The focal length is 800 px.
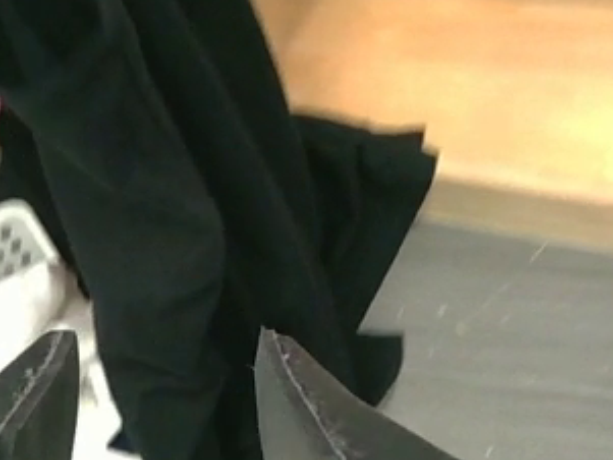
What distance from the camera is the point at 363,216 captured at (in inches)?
21.78

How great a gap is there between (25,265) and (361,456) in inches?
20.29

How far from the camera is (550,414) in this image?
493mm

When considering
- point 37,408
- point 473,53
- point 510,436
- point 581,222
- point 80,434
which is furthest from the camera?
point 473,53

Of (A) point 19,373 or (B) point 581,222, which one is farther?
(B) point 581,222

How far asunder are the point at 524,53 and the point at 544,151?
0.097 metres

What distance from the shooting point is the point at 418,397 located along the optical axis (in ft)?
1.669

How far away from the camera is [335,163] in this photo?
532 millimetres

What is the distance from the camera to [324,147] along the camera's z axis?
536 mm

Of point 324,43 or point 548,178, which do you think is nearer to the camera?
point 548,178

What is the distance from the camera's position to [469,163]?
1.777 feet

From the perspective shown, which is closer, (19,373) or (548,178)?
(19,373)

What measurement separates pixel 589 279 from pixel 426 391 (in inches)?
5.01

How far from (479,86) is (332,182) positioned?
170 millimetres

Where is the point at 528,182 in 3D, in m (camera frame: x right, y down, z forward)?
(0.135, -0.029, 0.525)

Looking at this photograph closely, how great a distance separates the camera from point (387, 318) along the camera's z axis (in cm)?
54.2

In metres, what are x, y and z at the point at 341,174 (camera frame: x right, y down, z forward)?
(0.021, -0.036, 0.534)

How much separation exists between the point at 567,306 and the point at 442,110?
182 millimetres

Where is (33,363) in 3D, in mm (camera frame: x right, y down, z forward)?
(-42, 21, 119)

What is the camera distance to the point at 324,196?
54.3 cm

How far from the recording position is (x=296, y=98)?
0.663m

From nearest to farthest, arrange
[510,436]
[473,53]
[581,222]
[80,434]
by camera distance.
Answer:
[80,434] → [510,436] → [581,222] → [473,53]

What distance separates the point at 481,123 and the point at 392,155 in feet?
0.349
